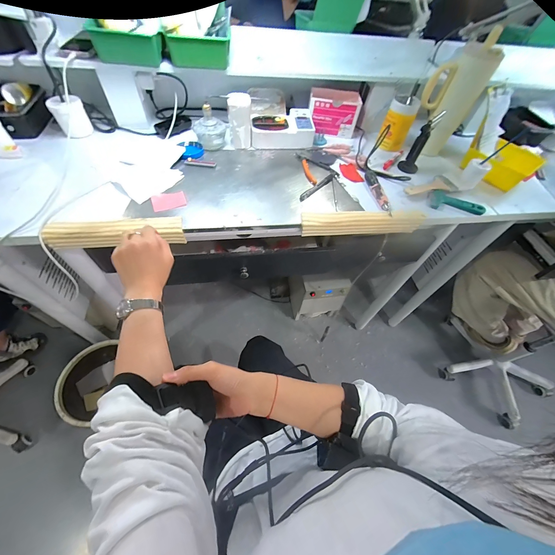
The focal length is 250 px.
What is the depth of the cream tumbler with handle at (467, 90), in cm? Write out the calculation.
Endpoints: (503, 29), (421, 152)
True span ≈ 40.5 cm
Span in the image = sqrt((503 - 421)^2 + (152 - 29)^2) = 148 px
Distance = focal length * true span / span in the image = 250 * 40.5 / 148 = 68.4 cm
